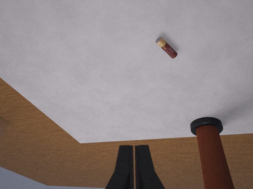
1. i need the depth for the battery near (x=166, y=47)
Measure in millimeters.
328 millimeters
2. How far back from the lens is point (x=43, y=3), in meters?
0.304 meters
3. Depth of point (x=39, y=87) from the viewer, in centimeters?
48.7 centimeters
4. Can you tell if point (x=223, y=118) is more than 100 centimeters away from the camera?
no
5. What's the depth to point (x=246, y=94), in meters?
0.418 meters
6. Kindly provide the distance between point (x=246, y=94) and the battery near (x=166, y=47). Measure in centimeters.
24.7 centimeters
